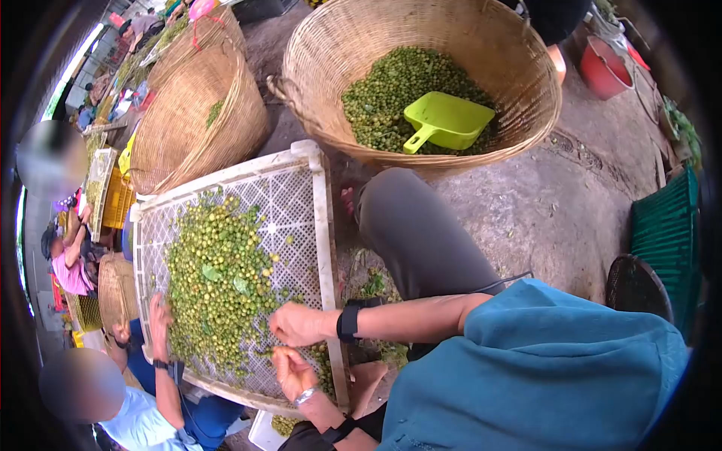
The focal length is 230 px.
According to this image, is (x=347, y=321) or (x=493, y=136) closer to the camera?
(x=347, y=321)

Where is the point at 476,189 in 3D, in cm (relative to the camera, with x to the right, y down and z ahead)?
(37.7, -11.3, 68.8)

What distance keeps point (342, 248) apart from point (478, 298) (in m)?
0.553

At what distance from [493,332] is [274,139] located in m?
0.958

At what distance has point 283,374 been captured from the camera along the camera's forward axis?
316 mm

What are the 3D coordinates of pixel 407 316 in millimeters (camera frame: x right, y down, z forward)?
(61, 122, 282)

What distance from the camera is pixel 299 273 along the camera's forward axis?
1.481ft

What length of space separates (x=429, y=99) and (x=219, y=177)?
0.658m

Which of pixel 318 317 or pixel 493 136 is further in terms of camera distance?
pixel 493 136

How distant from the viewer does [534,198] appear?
640 mm

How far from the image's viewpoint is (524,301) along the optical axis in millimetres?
180

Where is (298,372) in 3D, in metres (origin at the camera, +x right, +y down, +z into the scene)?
(-0.116, 0.274, 0.349)

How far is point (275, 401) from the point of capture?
1.320 ft

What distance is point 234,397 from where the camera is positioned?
391 millimetres

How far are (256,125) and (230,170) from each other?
0.977 ft

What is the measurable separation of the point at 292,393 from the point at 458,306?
30.4 cm

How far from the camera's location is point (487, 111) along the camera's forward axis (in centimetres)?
57.5

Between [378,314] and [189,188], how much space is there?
1.910 ft

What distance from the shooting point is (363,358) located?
2.200 feet

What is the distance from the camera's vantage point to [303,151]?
0.412 m
